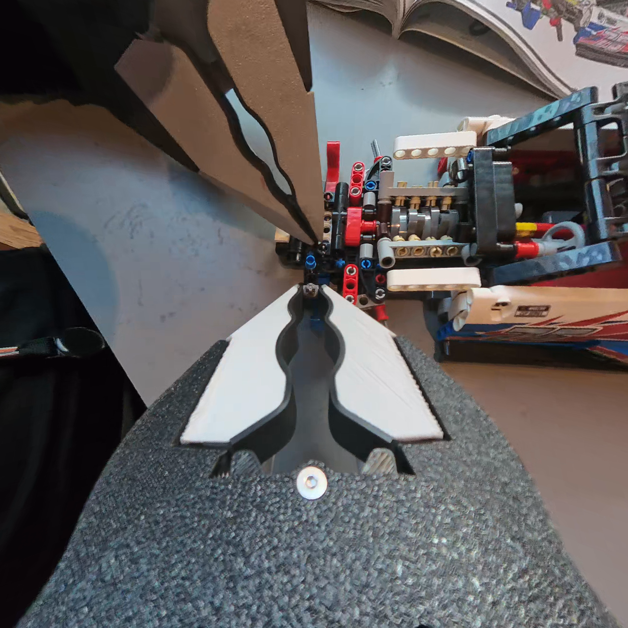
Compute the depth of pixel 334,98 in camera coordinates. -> Pixel 334,98 sits about 20.0 cm away.
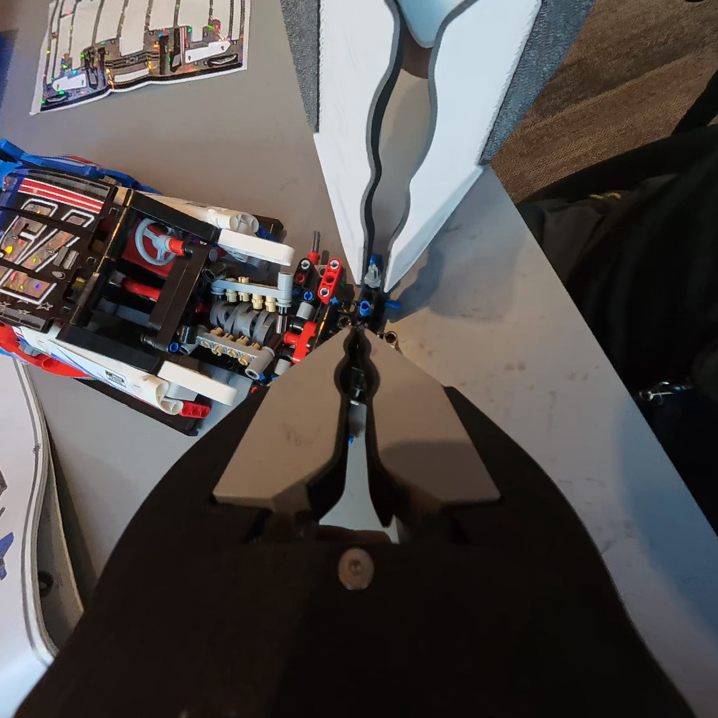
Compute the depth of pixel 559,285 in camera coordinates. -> Pixel 559,285 sits about 16.7 cm away.
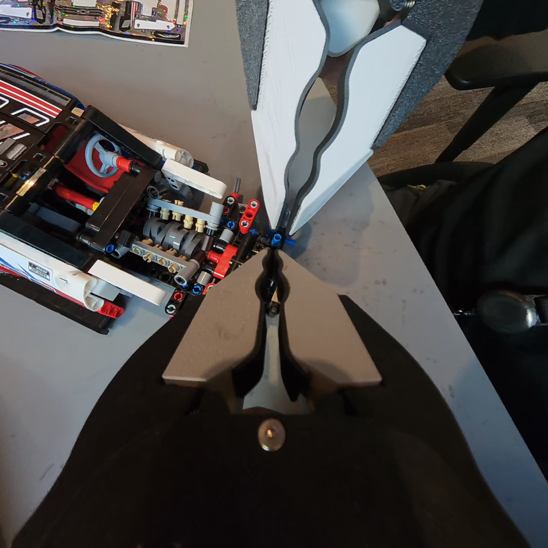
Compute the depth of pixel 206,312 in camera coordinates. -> Pixel 206,312 sits about 8.7 cm away.
